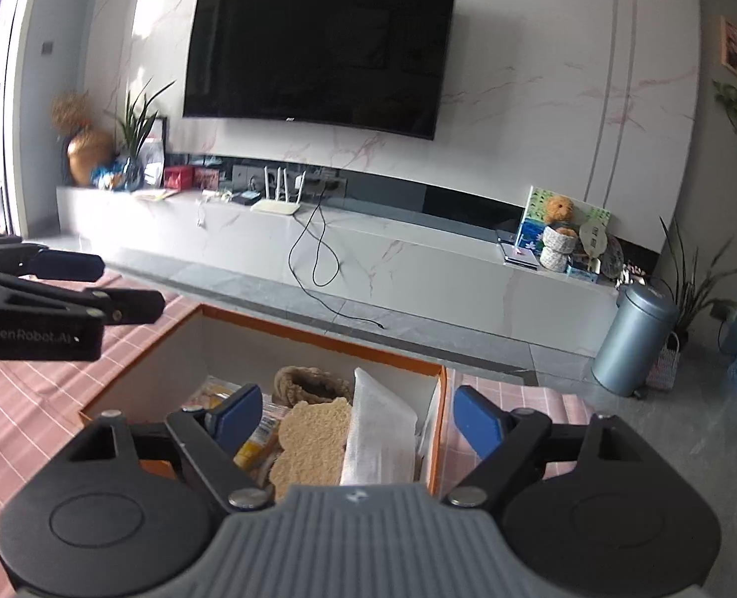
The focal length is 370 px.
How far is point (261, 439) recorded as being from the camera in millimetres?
317

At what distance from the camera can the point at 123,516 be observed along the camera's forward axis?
0.145ft

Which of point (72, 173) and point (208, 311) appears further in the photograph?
point (72, 173)

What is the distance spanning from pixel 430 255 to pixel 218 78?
4.154 feet

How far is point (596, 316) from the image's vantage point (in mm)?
1337

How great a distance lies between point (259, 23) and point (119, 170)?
115.2cm

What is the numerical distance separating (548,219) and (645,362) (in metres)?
0.70

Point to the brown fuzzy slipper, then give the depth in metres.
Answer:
(310,382), 0.389 metres

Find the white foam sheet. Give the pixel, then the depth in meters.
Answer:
(383, 435), 0.317 meters

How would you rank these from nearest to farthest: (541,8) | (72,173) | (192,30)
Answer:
(541,8), (192,30), (72,173)

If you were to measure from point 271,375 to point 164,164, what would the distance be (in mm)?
1878

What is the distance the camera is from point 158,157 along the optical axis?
1.72 meters

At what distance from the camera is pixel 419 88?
127.0 centimetres

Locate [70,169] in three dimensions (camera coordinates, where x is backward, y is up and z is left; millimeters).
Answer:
(-1695, 837, 1888)

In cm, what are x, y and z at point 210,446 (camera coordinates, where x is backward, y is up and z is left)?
(-7.2, -3.2, 3.5)

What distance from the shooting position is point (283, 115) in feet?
4.72

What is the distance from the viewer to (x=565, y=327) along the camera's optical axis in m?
1.39

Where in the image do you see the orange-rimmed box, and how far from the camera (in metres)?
[442, 385], 0.365 metres

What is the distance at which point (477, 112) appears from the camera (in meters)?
1.35

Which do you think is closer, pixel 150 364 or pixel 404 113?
pixel 150 364
